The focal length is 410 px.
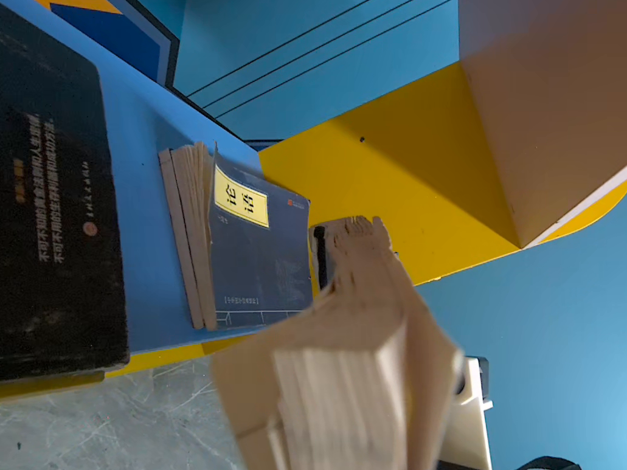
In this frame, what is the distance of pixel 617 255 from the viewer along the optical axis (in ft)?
2.139

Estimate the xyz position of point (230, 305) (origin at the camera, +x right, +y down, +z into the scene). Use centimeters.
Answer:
(-6.0, 5.1, 31.3)

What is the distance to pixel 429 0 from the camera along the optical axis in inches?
24.23

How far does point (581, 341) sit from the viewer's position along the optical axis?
650 mm

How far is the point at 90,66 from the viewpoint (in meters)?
0.233

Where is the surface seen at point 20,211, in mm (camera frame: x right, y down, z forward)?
(-115, -8, 179)

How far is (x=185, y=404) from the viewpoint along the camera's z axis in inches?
18.39

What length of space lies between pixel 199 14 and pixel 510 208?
17.26 inches

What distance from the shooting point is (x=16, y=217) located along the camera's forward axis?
0.577 feet

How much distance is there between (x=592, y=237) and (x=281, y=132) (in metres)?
0.606

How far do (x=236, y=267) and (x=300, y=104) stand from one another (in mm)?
500

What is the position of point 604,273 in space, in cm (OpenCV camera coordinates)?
(50.8, 6.3, 65.5)

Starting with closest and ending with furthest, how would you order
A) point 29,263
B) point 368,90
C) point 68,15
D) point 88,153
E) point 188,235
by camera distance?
1. point 29,263
2. point 88,153
3. point 188,235
4. point 68,15
5. point 368,90

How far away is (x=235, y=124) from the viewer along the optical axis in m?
0.783

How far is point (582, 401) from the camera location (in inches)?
24.86

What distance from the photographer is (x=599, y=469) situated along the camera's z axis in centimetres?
60.3

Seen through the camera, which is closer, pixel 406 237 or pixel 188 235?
pixel 188 235

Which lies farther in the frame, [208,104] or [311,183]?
[208,104]

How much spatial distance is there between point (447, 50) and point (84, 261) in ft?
2.305

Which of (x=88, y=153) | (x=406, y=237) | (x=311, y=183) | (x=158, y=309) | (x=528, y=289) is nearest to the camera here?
(x=88, y=153)

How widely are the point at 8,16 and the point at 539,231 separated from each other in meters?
0.328

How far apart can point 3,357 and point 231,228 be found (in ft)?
0.645

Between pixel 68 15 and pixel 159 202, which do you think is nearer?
pixel 159 202
